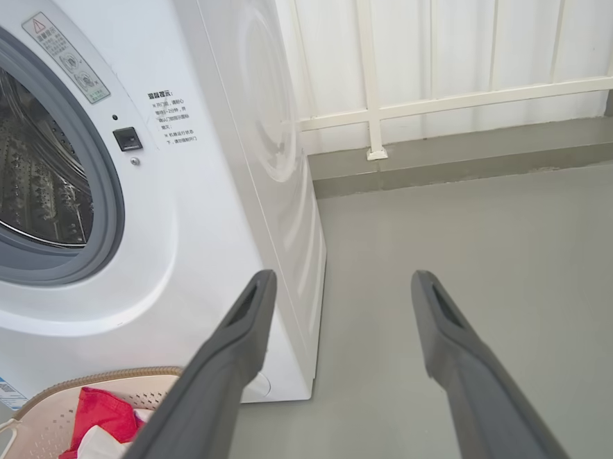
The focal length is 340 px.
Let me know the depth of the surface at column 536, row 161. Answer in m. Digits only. 1.039
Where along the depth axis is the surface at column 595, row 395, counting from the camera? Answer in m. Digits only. 0.450
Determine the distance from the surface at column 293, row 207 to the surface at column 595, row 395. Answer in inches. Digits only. 21.4
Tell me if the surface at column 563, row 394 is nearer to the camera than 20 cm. no
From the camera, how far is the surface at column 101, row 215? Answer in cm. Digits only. 39.5
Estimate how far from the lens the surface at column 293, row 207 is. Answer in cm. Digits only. 57.7
